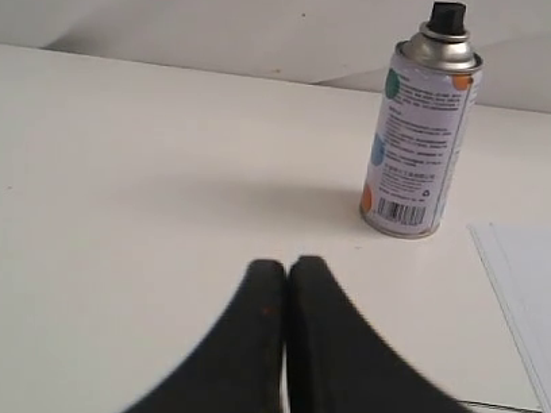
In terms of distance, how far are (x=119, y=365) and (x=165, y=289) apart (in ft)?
0.208

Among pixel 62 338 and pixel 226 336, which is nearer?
pixel 226 336

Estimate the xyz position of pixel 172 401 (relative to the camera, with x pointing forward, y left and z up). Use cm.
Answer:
(7.4, 1.1, -2.1)

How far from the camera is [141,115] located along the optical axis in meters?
0.601

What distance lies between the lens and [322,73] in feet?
2.291

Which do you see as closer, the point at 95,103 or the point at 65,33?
the point at 95,103

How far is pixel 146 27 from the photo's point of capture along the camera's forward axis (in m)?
0.688

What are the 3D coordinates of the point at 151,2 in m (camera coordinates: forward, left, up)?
(0.672, 0.127, 0.210)

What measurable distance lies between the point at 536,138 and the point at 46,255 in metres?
0.464

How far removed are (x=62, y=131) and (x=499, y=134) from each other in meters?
0.406

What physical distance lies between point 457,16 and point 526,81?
0.306m

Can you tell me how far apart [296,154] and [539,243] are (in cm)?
20.5

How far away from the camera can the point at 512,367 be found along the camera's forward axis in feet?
1.268

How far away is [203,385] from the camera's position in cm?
7.8

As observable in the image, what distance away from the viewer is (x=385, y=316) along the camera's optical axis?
0.410m

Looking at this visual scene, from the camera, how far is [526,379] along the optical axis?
0.380m

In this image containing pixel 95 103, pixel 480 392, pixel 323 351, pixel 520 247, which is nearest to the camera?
pixel 323 351

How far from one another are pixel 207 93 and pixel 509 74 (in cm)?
31.4

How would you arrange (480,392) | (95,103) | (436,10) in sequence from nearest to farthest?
(480,392) → (436,10) → (95,103)

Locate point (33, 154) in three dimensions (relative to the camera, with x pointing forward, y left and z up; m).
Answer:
(0.527, 0.191, 0.041)

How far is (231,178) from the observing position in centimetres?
52.7

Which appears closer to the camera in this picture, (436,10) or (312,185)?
(436,10)

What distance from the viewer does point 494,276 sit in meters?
0.456
